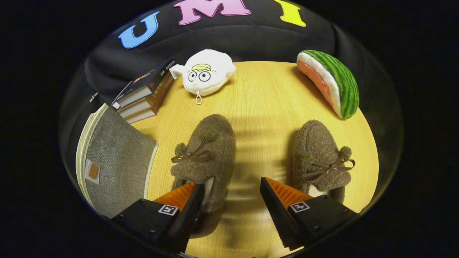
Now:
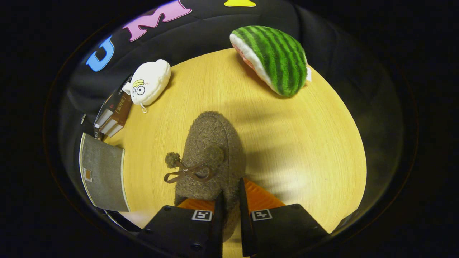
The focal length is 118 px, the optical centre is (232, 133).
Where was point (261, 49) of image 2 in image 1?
[341, 80]
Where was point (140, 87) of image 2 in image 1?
[204, 73]
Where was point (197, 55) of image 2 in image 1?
[244, 59]
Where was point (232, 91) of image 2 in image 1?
[306, 106]
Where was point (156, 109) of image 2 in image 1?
[216, 103]
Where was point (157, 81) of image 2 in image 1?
[226, 72]
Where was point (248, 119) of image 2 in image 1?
hidden
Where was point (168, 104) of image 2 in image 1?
[235, 101]
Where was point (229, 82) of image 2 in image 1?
[301, 96]
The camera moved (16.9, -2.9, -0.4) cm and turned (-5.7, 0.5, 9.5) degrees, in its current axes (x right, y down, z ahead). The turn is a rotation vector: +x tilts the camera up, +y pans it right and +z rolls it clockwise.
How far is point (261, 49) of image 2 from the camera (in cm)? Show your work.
Same point in image 1: (341, 80)
Lens distortion: too large to triangulate
Depth by eye ≈ 13.5 cm
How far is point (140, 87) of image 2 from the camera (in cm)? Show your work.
Same point in image 1: (204, 73)
Lens distortion: too large to triangulate
Depth by eye ≈ 24.3 cm
